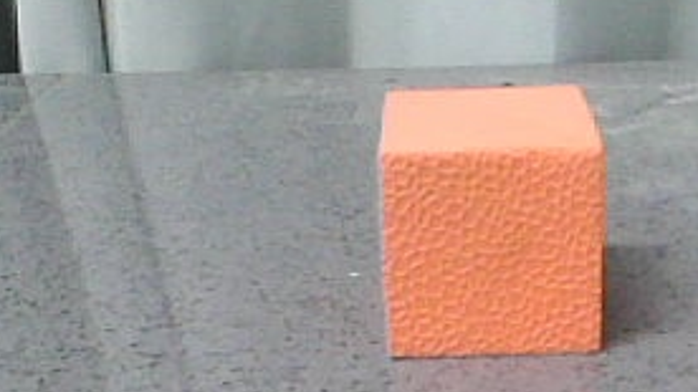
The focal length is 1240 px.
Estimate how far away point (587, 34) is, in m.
0.649
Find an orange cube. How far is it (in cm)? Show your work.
Location: (494, 223)
Edges: (382, 224), (604, 217)
Apparent span = √((604 − 382)² + (224 − 217)²) = 222 px
True span ≈ 5.9 cm
Depth = focal length × true span ÷ apparent span = 1240 × 5.9 ÷ 222 = 33.0 cm
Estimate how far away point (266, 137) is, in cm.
53.5
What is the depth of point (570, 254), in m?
0.335
